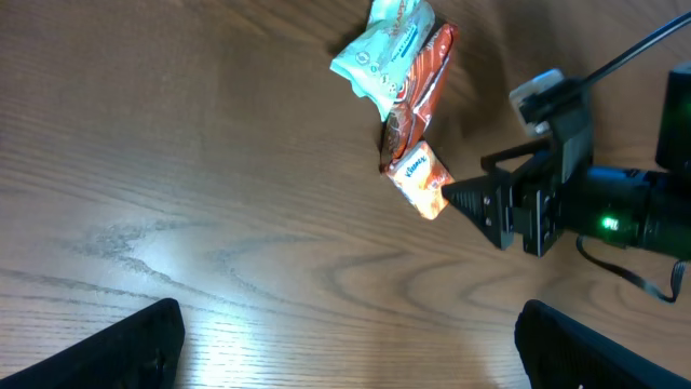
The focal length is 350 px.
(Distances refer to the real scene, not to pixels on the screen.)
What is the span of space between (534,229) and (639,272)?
0.476 metres

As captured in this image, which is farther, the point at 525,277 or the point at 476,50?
the point at 525,277

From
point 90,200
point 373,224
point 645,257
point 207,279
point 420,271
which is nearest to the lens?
point 90,200

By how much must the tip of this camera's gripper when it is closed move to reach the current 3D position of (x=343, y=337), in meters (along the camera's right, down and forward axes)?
(-0.004, 0.130, 0.308)

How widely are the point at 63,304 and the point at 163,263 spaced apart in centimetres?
8.5

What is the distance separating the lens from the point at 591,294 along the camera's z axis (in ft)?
1.789

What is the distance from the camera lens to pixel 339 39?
1.168 ft

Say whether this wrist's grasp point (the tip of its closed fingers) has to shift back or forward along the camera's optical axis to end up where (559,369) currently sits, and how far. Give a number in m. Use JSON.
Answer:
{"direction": "back", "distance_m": 0.018}

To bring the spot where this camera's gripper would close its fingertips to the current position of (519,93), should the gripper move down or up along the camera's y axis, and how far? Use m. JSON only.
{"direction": "up", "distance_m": 0.111}

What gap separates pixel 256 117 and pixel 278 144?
1.29 inches

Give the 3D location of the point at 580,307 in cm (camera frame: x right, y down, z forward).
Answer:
(36.1, 17.4, 54.0)

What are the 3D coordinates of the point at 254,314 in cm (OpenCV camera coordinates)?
(-9.7, 12.4, 36.3)

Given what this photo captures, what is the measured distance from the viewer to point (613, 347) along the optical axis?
6.6 centimetres

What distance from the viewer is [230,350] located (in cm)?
35.9

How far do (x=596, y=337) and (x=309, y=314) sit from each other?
0.344 meters

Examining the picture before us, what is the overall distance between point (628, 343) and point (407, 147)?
56.8 centimetres

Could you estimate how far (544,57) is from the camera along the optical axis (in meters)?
0.453

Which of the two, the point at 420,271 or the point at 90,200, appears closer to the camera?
the point at 90,200

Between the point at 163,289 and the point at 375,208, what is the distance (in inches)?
8.96

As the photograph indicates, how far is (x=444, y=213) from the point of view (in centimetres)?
42.9

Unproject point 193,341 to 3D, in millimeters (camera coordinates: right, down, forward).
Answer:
(-153, 145, 345)

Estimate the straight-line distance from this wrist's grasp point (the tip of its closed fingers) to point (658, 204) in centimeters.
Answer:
24.4

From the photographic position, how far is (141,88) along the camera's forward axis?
0.301 m

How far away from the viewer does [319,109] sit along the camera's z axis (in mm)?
358

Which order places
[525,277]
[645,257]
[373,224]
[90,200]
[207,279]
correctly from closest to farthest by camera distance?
[90,200] < [207,279] < [373,224] < [525,277] < [645,257]

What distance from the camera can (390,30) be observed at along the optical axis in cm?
34.0

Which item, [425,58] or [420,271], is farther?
[420,271]
